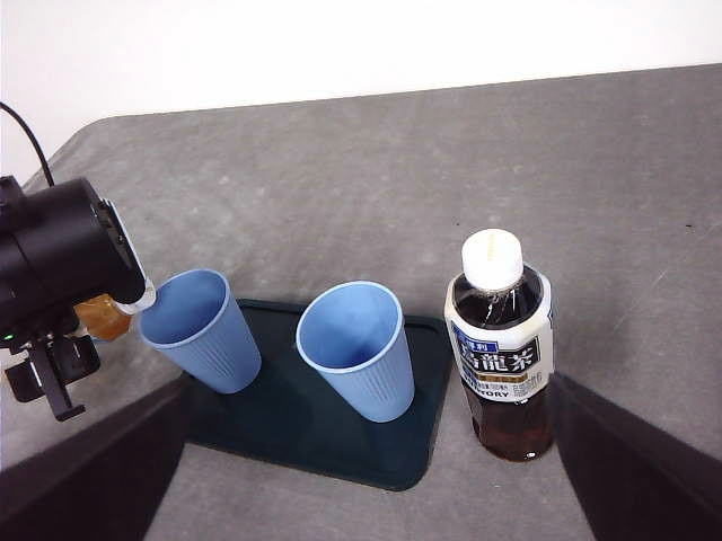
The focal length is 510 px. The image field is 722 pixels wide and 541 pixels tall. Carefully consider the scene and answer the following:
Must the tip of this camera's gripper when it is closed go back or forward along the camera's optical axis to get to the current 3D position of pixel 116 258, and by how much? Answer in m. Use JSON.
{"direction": "forward", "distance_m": 0.226}

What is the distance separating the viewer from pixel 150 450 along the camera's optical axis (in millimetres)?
102

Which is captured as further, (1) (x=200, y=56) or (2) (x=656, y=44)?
(1) (x=200, y=56)

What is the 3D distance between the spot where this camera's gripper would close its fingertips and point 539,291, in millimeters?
181

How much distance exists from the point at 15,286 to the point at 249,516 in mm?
243

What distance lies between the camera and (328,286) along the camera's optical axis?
0.55 m

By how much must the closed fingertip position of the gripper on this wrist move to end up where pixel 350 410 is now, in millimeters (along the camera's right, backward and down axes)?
(-18, -321, 95)

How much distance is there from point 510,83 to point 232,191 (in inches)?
16.50

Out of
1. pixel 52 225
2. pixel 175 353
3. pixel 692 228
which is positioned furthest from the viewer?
pixel 692 228

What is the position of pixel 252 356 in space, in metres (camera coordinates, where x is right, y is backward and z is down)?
(-0.111, -0.480, 0.083)

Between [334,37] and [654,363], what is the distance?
1.954ft

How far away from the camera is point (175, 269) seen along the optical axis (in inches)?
24.86

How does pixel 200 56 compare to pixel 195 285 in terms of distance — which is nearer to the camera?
pixel 195 285

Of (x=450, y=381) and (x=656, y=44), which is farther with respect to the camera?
(x=656, y=44)

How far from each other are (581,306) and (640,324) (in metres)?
0.05

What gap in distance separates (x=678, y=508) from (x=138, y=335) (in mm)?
582

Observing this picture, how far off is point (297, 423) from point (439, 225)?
10.37 inches

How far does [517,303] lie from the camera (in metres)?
0.27

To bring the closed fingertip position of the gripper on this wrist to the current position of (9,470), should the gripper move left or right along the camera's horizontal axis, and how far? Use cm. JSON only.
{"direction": "left", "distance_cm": 5.8}

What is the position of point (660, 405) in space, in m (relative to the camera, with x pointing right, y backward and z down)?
(0.222, -0.391, 0.105)

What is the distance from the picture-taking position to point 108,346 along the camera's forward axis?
56.9 centimetres

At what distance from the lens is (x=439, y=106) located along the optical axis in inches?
28.63

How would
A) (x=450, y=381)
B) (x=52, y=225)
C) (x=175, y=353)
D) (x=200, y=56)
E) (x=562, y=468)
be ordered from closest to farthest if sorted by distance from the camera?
(x=52, y=225), (x=562, y=468), (x=175, y=353), (x=450, y=381), (x=200, y=56)

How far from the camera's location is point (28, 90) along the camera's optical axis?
3.093 feet

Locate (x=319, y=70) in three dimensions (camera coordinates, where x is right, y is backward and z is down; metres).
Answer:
(-0.077, -0.785, -0.306)

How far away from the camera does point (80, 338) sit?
0.39 metres

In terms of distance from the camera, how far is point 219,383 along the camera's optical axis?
469 mm
